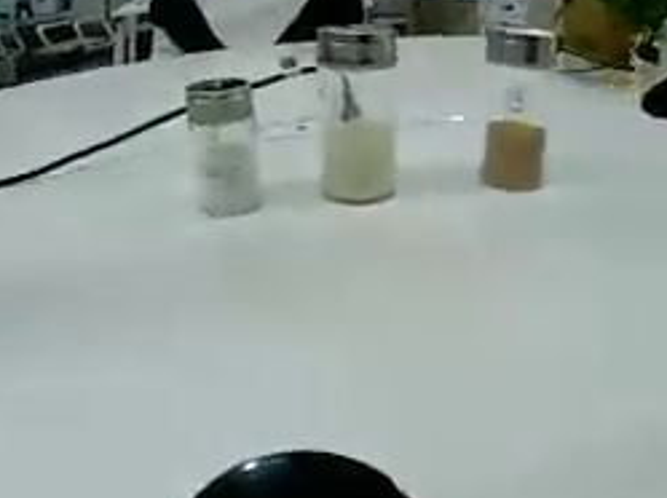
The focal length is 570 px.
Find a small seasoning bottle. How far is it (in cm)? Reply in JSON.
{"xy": [218, 103], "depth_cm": 34.8}
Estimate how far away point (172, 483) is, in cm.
20.2
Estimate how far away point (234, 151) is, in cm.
36.9
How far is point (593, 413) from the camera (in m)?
0.22
